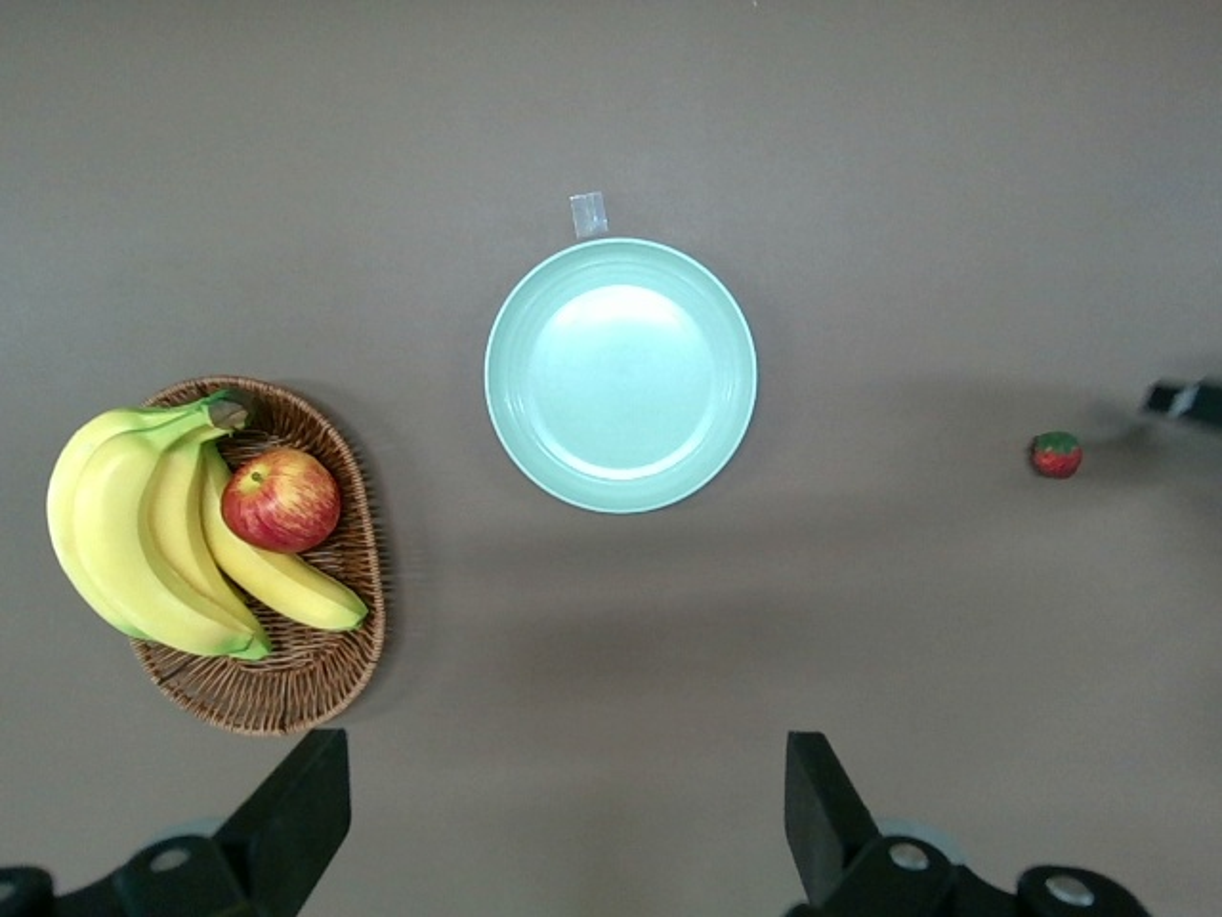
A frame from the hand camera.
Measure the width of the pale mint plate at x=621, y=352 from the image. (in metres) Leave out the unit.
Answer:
0.20
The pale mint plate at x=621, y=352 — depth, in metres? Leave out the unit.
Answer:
0.55
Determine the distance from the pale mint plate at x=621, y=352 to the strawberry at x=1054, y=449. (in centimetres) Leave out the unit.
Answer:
33
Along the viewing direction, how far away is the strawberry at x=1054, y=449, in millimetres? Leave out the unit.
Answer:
544
